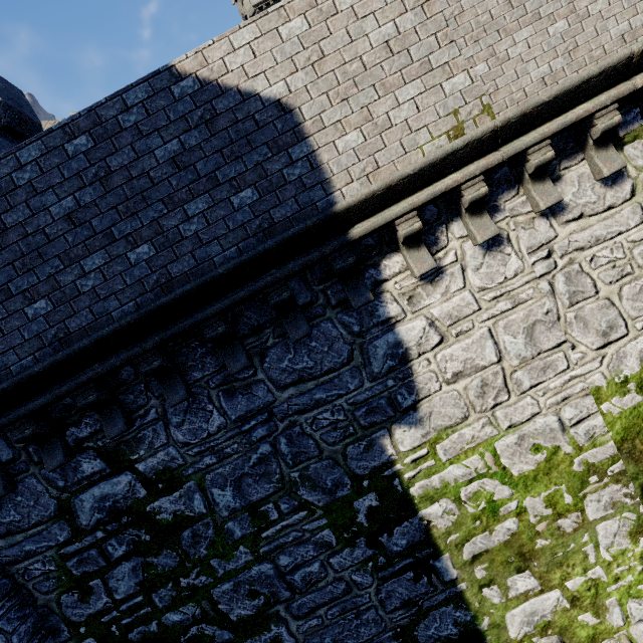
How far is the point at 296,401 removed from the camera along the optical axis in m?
4.85

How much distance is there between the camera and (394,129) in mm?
4086

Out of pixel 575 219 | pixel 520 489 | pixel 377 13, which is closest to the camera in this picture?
pixel 377 13

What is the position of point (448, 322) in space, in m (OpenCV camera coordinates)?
(1.90, 0.01, 4.82)

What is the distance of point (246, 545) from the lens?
5016mm

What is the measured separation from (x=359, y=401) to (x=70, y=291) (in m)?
4.18

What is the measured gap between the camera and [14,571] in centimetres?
494

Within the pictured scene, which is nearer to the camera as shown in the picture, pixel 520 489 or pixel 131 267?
pixel 131 267

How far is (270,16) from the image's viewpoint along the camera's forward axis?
155 inches

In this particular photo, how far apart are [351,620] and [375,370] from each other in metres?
4.10

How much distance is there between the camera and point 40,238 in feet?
13.4

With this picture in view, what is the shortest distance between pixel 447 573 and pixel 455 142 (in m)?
6.40

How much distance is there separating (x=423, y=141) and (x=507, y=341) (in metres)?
3.11

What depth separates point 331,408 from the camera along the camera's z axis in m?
4.88

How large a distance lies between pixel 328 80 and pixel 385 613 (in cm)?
785

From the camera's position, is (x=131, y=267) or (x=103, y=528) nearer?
(x=131, y=267)

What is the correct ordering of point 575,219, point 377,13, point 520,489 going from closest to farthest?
1. point 377,13
2. point 575,219
3. point 520,489

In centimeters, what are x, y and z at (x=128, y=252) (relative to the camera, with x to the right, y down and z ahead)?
(-248, -88, 412)

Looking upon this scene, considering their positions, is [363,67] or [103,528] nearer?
[363,67]

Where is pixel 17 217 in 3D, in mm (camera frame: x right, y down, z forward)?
(-3822, -1308, 4043)

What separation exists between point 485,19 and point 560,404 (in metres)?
5.40

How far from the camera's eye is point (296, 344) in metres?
4.78

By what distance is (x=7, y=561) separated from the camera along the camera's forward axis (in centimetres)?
492
